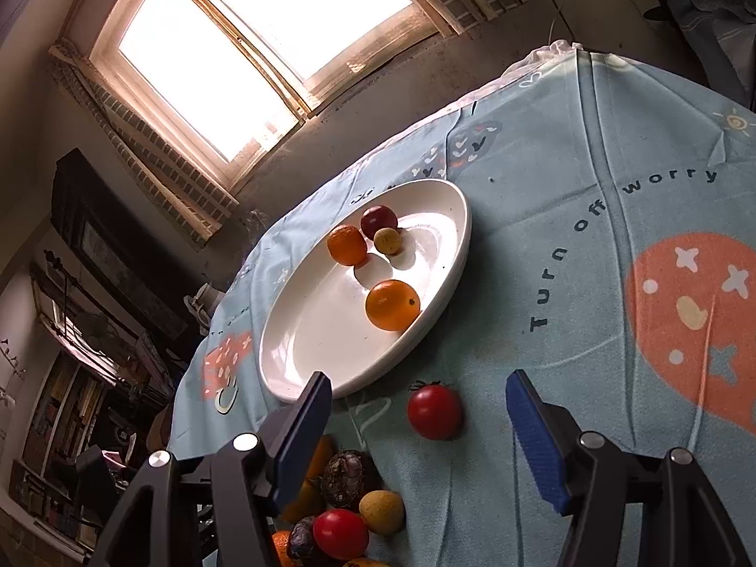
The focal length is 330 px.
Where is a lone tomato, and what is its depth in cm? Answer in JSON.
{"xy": [435, 412], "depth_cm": 16.4}
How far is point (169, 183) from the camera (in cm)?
98.5
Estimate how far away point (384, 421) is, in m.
0.204
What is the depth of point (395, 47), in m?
0.809
